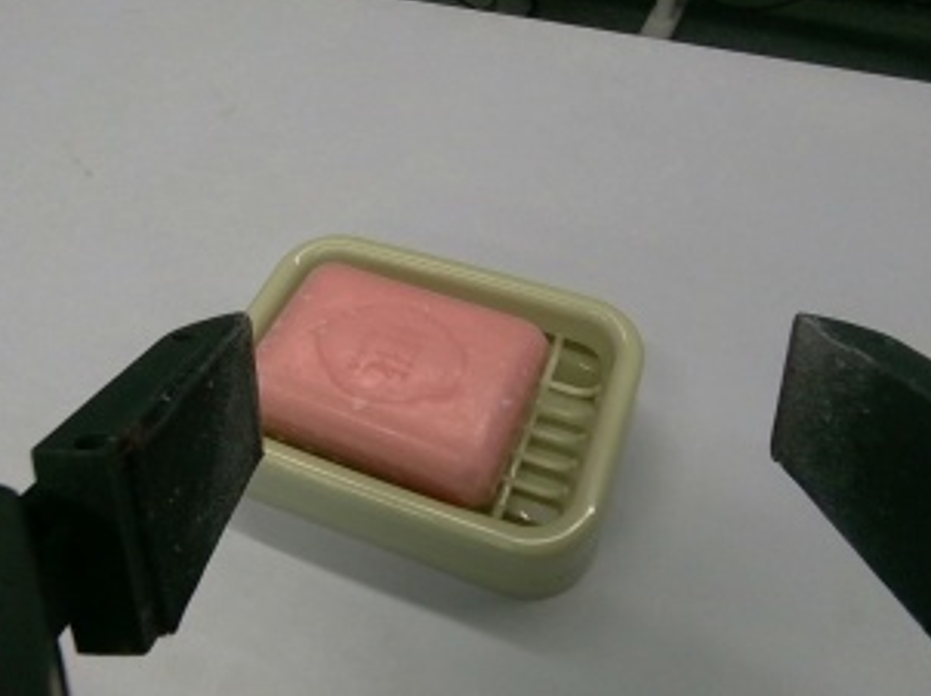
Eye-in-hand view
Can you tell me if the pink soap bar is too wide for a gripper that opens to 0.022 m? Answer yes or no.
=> Yes
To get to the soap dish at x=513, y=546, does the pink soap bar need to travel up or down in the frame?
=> down
